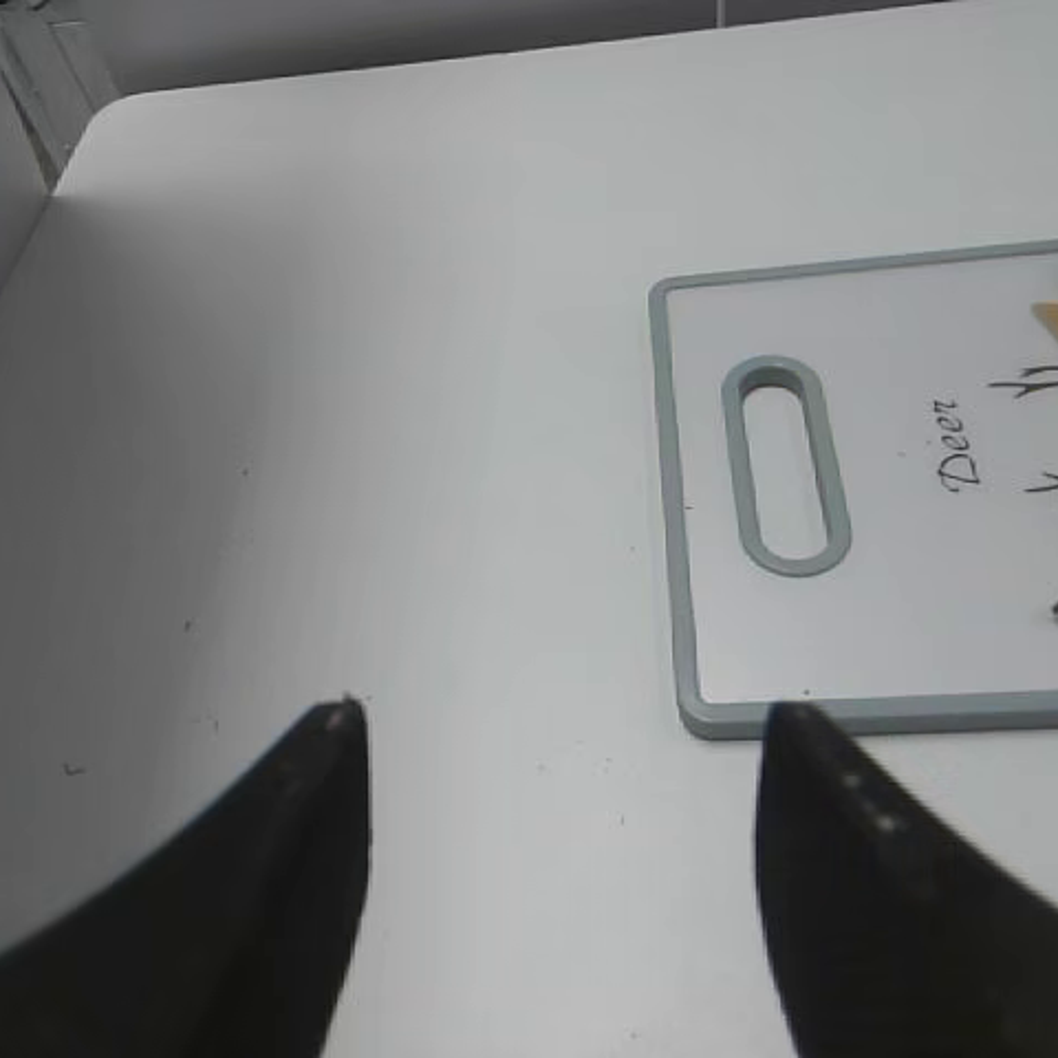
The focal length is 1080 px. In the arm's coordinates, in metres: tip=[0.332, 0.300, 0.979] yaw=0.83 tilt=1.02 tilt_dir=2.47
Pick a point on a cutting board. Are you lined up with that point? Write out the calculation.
Cutting board: at (887, 708)
Spot straight below the gripper: below the picture
Error right in the picture ≈ 0.088 m
Error up in the picture ≈ 0.110 m
Picture right, in the arm's axes = (cos(yaw), sin(yaw)) = (cos(0.83), sin(0.83)) = (0.675, 0.738)
Picture up, in the arm's axes = (-sin(yaw), cos(yaw)) = (-0.738, 0.675)
Move = error right * picture right + error up * picture up = 0.088 * (0.675, 0.738) + 0.110 * (-0.738, 0.675) = (-0.022, 0.139) m
Goal = tip + move = (0.332, 0.300) + (-0.022, 0.139) = (0.310, 0.439) m
Length of the move = sqrt((-0.022)^2 + 0.139^2) = 0.141 m
Lined up (within 0.02 m)? 0.141 >= 0.02, so no
